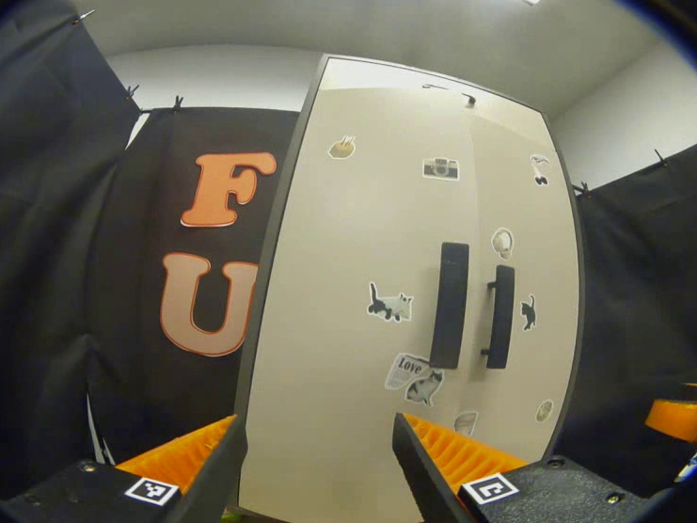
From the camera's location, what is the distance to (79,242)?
0.57 meters

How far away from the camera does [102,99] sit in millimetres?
579

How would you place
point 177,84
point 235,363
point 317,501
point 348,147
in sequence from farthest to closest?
point 177,84
point 235,363
point 348,147
point 317,501

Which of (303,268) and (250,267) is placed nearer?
(303,268)

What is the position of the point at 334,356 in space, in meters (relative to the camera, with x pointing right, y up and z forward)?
(-0.015, -0.127, 0.335)

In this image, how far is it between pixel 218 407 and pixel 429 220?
0.79m

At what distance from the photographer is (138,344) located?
685mm

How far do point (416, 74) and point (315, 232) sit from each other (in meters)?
0.49

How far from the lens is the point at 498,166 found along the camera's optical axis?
0.44 metres

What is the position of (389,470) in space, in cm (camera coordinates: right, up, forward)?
(6.1, -30.1, 29.4)

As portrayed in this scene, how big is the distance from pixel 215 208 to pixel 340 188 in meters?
0.59

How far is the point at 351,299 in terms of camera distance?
1.164 ft

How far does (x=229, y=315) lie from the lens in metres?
0.78

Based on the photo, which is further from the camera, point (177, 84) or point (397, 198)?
point (177, 84)

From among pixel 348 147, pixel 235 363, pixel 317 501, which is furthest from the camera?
pixel 235 363

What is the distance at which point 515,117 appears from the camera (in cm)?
51.6

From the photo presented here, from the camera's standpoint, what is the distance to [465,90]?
52.6 centimetres

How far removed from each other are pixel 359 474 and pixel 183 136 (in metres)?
1.18

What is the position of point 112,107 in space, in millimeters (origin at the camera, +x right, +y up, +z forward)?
(-784, 622, 656)

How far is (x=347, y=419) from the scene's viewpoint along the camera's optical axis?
313 mm

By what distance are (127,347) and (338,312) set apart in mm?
714

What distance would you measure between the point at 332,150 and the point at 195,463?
1.448ft

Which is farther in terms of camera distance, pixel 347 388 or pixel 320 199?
pixel 320 199
